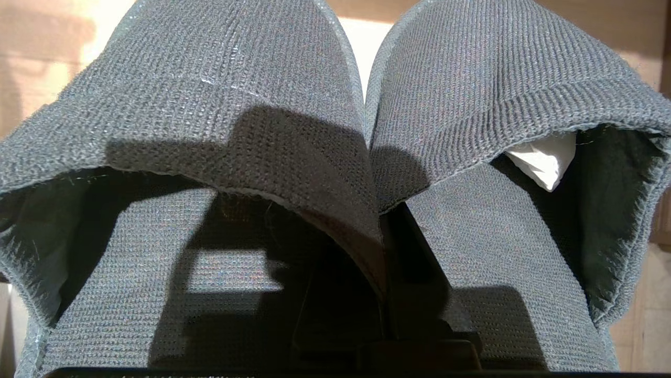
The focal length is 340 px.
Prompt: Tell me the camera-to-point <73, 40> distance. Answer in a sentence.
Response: From the viewpoint of this photo, point <73, 40> is 54.3cm away.

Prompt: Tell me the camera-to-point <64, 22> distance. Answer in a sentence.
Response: From the viewpoint of this photo, point <64, 22> is 54.1cm away.

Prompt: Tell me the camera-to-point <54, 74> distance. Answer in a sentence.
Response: From the viewpoint of this photo, point <54, 74> is 54.1cm away.

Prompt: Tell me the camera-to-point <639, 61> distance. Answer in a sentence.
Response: From the viewpoint of this photo, point <639, 61> is 58.8cm away.

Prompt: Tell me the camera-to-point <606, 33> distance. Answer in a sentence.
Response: From the viewpoint of this photo, point <606, 33> is 58.4cm away.

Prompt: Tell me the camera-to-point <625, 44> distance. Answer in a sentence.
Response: From the viewpoint of this photo, point <625, 44> is 58.7cm away.

